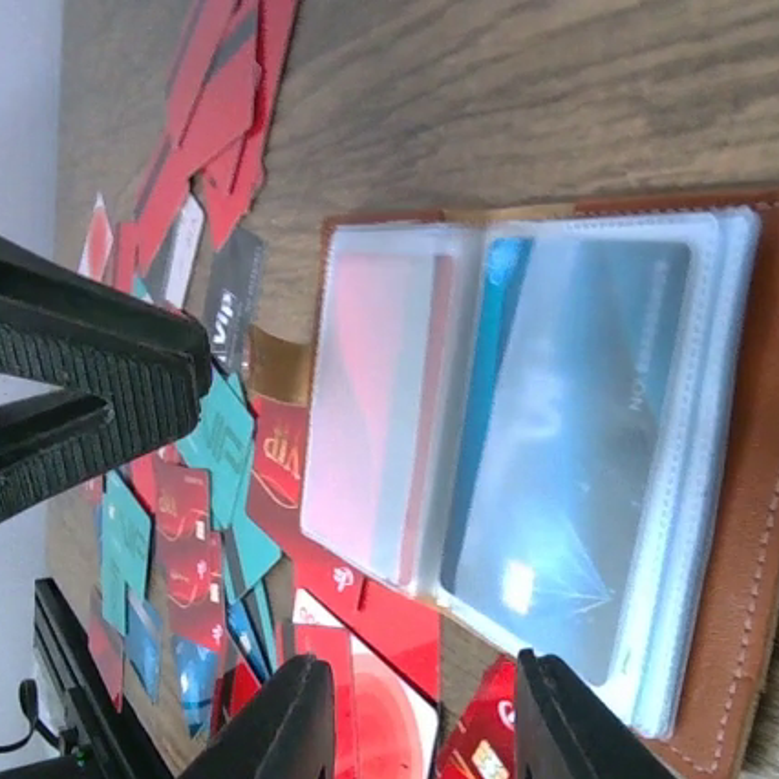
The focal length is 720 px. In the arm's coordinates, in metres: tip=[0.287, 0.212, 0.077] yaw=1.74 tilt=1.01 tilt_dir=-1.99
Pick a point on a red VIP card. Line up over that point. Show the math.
Red VIP card: at (474, 767)
Spot straight below the gripper: (666, 641)
Gap right in the image ~ -0.063 m
Gap up in the image ~ -0.045 m
Image right, in the arm's axes = (cos(yaw), sin(yaw)) = (cos(1.74), sin(1.74)) = (-0.168, 0.986)
Image up, in the arm's axes = (-sin(yaw), cos(yaw)) = (-0.986, -0.168)
Move = gap right * image right + gap up * image up = -0.063 * (-0.168, 0.986) + (-0.045) * (-0.986, -0.168) = (0.055, -0.055) m
Target = tip + move = (0.287, 0.212) + (0.055, -0.055) = (0.342, 0.157) m
Length of the move = sqrt(0.055**2 + (-0.055)**2) = 0.078 m
Lined up already (within 0.02 m)? 0.078 >= 0.02, so no
